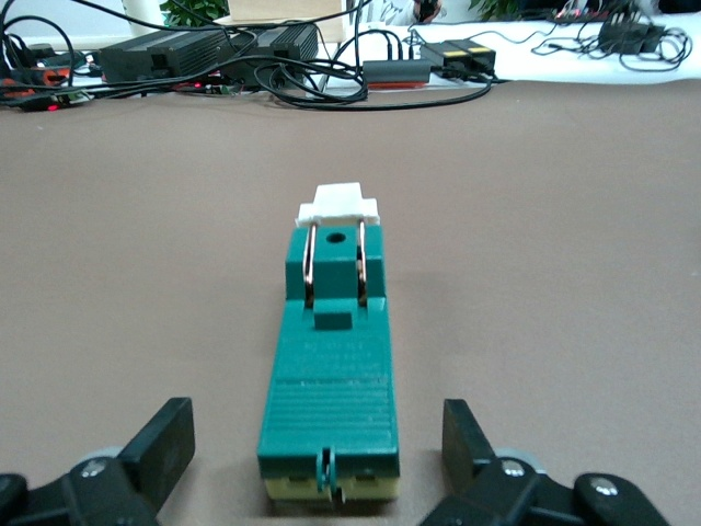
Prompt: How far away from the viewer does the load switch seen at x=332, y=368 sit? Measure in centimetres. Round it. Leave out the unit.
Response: 15

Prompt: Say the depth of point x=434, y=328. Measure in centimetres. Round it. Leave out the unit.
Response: 21

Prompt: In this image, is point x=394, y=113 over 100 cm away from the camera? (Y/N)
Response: N

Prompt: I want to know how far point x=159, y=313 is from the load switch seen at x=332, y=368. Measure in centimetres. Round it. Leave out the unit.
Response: 12

